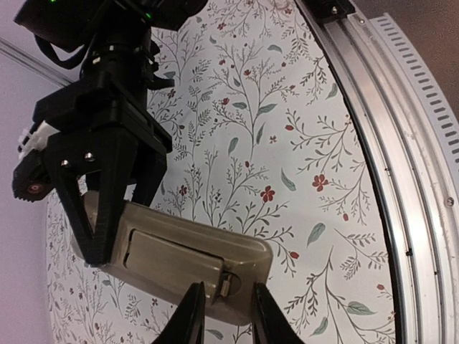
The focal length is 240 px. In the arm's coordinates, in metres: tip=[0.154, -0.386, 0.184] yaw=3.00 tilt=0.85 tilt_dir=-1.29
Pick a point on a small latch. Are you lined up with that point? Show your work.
Small latch: pixel (226, 283)
Where the gripper would land if lowered vertically: (242, 288)
Gap right in the picture ≈ -0.007 m
Gap up in the picture ≈ 0.002 m
Picture right, in the arm's axes = (cos(yaw), sin(yaw)) = (cos(3.00), sin(3.00)) = (-0.990, 0.141)
Picture up, in the arm's axes = (-sin(yaw), cos(yaw)) = (-0.141, -0.990)
Move = gap right × picture right + gap up × picture up = -0.007 × (-0.990, 0.141) + 0.002 × (-0.141, -0.990) = (0.007, -0.003) m
Goal = tip + move = (0.154, -0.386) + (0.007, -0.003) = (0.161, -0.389) m
Distance to move = √(0.007² + (-0.003)²) = 0.008 m
Lined up (within 0.02 m)? 0.008 < 0.02, so yes
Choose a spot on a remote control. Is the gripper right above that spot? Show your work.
Remote control: pixel (179, 259)
Where the gripper would land if lowered vertically: (242, 288)
Gap right in the picture ≈ -0.030 m
Gap up in the picture ≈ 0.014 m
Picture right, in the arm's axes = (cos(yaw), sin(yaw)) = (cos(3.00), sin(3.00)) = (-0.990, 0.141)
Picture up, in the arm's axes = (-sin(yaw), cos(yaw)) = (-0.141, -0.990)
Move = gap right × picture right + gap up × picture up = -0.030 × (-0.990, 0.141) + 0.014 × (-0.141, -0.990) = (0.028, -0.018) m
Goal = tip + move = (0.154, -0.386) + (0.028, -0.018) = (0.182, -0.404) m
Distance to move = √(0.028² + (-0.018)²) = 0.033 m
Lined up (within 0.02 m)? 0.033 ≥ 0.02, so no
